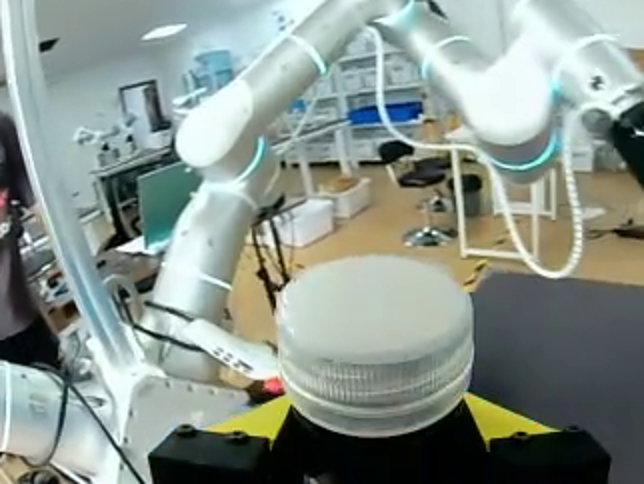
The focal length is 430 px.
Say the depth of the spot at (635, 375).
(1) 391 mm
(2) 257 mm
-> 1
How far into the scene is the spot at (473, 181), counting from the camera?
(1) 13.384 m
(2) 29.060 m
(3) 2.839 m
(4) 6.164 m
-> 3
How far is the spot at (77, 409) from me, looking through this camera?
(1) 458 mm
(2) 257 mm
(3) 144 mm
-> 1
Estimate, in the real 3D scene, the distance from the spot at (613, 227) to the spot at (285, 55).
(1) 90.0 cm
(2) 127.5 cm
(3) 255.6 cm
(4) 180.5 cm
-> 3
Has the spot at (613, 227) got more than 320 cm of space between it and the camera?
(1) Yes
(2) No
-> 2
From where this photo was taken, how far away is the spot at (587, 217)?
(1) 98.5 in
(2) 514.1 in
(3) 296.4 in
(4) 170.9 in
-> 1
